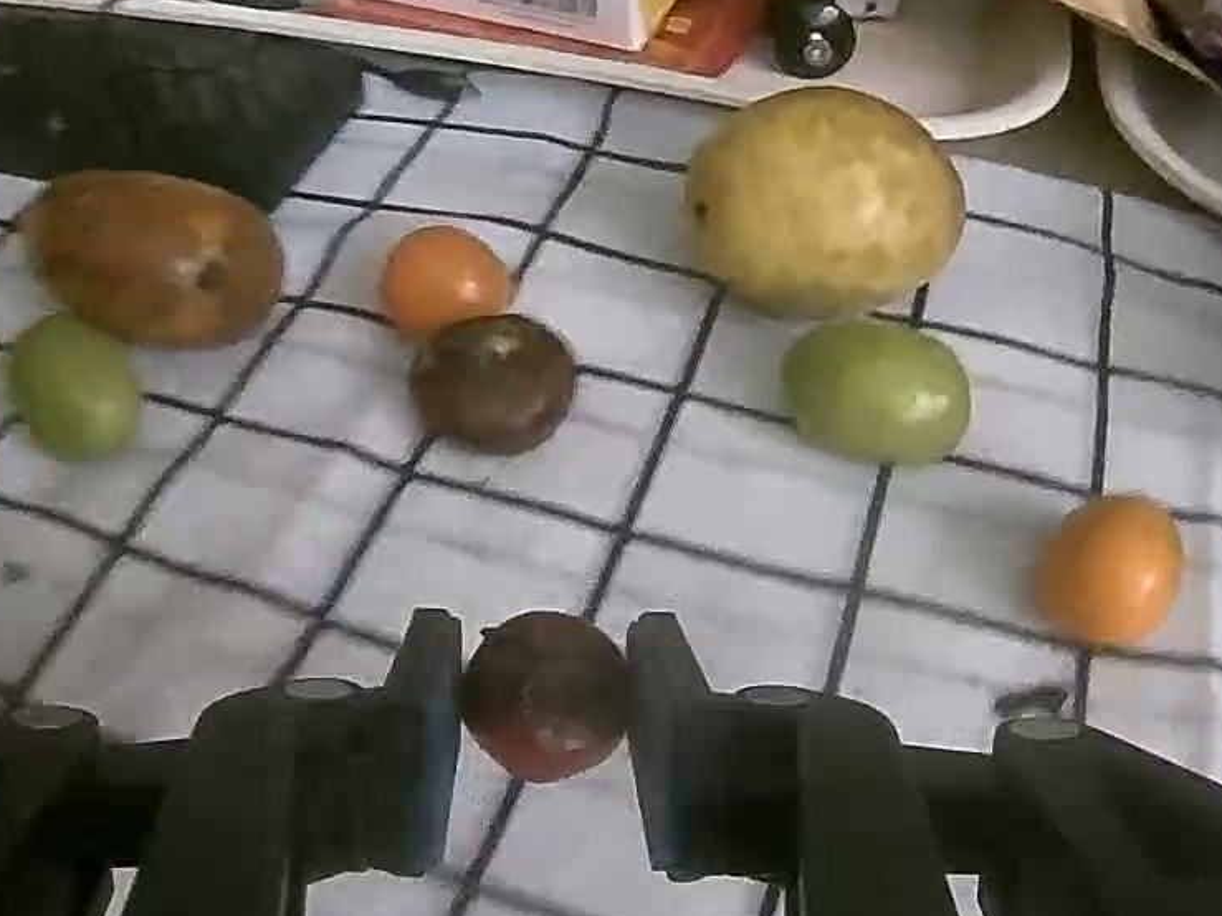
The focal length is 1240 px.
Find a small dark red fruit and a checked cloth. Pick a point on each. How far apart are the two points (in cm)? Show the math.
Small dark red fruit: pixel (544, 693), depth ≈ 12.4 cm
Checked cloth: pixel (230, 582), depth ≈ 23.2 cm
Difference across the image ≈ 6.2 cm
Depth difference = 23.2 - 12.4 = 10.8 cm
Distance = √(difference across the image² + depth difference²) = √(6.2² + 10.8²) = 12.5 cm
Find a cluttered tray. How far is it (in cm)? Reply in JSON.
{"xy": [991, 86], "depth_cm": 33.8}
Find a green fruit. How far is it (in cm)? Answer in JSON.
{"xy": [73, 384], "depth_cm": 24.4}
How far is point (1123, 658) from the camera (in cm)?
21.2
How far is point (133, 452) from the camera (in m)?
0.256
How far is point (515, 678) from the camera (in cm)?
12.5
